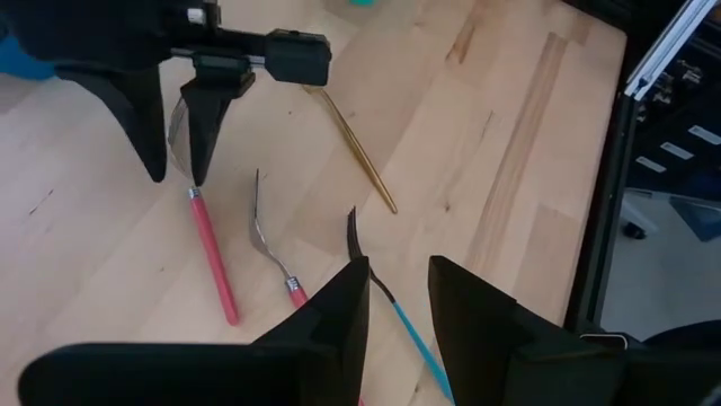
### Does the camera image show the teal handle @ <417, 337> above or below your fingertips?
Below.

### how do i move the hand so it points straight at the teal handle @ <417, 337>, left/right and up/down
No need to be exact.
3 centimetres right and 13 centimetres down.

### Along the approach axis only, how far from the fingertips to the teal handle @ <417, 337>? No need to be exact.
Approximately 12 centimetres.

